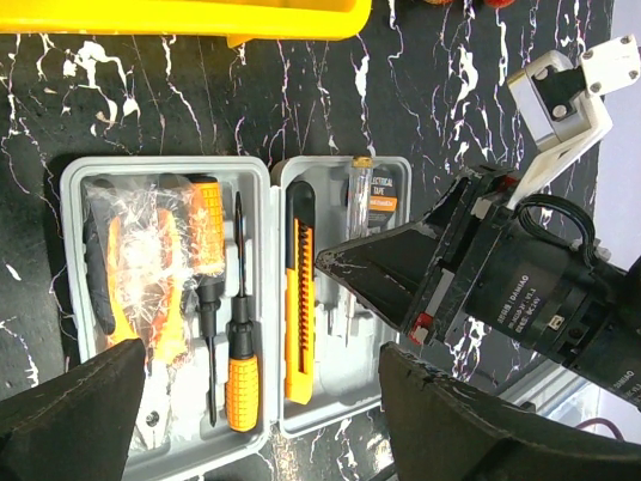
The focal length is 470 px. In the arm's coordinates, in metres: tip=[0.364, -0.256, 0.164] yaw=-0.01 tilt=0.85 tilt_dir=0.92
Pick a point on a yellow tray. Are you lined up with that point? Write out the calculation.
Yellow tray: at (243, 20)
Spot straight below the gripper: (128, 283)
Offset right in the picture ≈ 0.045 m
Offset up in the picture ≈ 0.126 m
Picture right, in the arm's axes = (cos(yaw), sin(yaw)) = (cos(-0.01), sin(-0.01)) = (1.000, -0.010)
Picture up, in the arm's axes = (-sin(yaw), cos(yaw)) = (0.010, 1.000)
Move = offset right × picture right + offset up × picture up = 0.045 × (1.000, -0.010) + 0.126 × (0.010, 1.000) = (0.046, 0.126) m
Goal = tip + move = (0.364, -0.256) + (0.046, 0.126) = (0.410, -0.130) m
Distance to move = √(0.046² + 0.126²) = 0.134 m
Lined up (within 0.02 m)? 0.134 ≥ 0.02, so no
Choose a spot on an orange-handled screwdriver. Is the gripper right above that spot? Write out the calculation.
Orange-handled screwdriver: at (243, 389)
Spot straight below the gripper: (128, 283)
Offset right in the picture ≈ 0.073 m
Offset up in the picture ≈ -0.079 m
Picture right, in the arm's axes = (cos(yaw), sin(yaw)) = (cos(-0.01), sin(-0.01)) = (1.000, -0.010)
Picture up, in the arm's axes = (-sin(yaw), cos(yaw)) = (0.010, 1.000)
Move = offset right × picture right + offset up × picture up = 0.073 × (1.000, -0.010) + (-0.079) × (0.010, 1.000) = (0.072, -0.080) m
Goal = tip + move = (0.364, -0.256) + (0.072, -0.080) = (0.436, -0.336) m
Distance to move = √(0.072² + (-0.080)²) = 0.108 m
Lined up (within 0.02 m)? 0.108 ≥ 0.02, so no
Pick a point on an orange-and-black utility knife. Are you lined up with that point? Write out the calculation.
Orange-and-black utility knife: at (301, 198)
Spot straight below the gripper: (128, 283)
Offset right in the picture ≈ 0.116 m
Offset up in the picture ≈ 0.045 m
Picture right, in the arm's axes = (cos(yaw), sin(yaw)) = (cos(-0.01), sin(-0.01)) = (1.000, -0.010)
Picture up, in the arm's axes = (-sin(yaw), cos(yaw)) = (0.010, 1.000)
Move = offset right × picture right + offset up × picture up = 0.116 × (1.000, -0.010) + 0.045 × (0.010, 1.000) = (0.116, 0.044) m
Goal = tip + move = (0.364, -0.256) + (0.116, 0.044) = (0.480, -0.212) m
Distance to move = √(0.116² + 0.044²) = 0.124 m
Lined up (within 0.02 m)? 0.124 ≥ 0.02, so no
